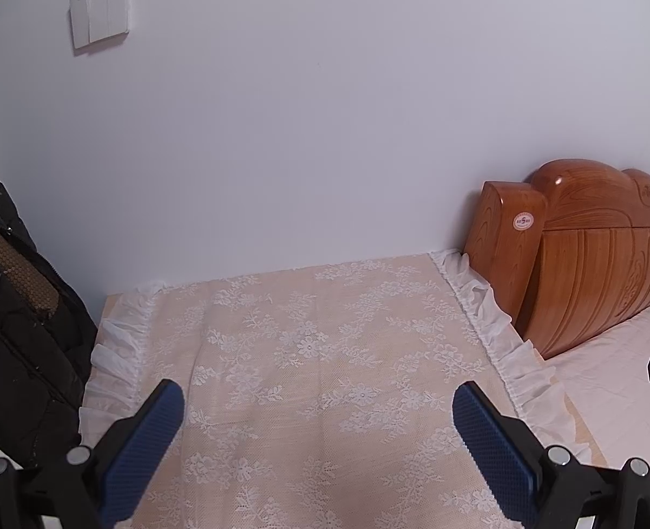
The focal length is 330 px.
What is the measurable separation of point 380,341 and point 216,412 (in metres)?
0.268

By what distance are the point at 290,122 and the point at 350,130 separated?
0.095 metres

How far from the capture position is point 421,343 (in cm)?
50.4

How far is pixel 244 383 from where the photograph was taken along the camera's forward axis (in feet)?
1.425

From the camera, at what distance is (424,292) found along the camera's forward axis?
1.960 feet

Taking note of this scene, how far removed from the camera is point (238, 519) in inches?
11.16

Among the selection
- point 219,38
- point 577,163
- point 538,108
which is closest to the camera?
point 219,38

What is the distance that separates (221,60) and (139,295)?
1.407ft

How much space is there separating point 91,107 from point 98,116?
2.0 cm

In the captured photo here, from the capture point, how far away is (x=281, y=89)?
16.98 inches

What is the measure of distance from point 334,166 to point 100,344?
0.486 meters

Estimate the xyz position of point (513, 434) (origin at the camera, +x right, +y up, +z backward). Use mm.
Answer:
(52, -44, -71)

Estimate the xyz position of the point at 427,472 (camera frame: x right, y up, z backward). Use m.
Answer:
(0.128, -0.250, -0.335)

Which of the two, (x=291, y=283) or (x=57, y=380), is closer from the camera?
(x=57, y=380)

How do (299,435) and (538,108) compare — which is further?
(538,108)

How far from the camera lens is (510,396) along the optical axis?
0.416 meters

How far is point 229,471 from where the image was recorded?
13.03 inches

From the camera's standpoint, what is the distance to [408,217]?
629mm

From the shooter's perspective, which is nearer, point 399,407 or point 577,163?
point 399,407

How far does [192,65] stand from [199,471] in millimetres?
527

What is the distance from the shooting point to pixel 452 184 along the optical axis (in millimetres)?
604

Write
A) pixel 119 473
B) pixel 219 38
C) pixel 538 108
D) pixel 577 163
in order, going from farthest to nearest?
pixel 577 163, pixel 538 108, pixel 219 38, pixel 119 473

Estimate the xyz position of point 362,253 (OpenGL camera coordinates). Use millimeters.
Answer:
(74, 21, -658)
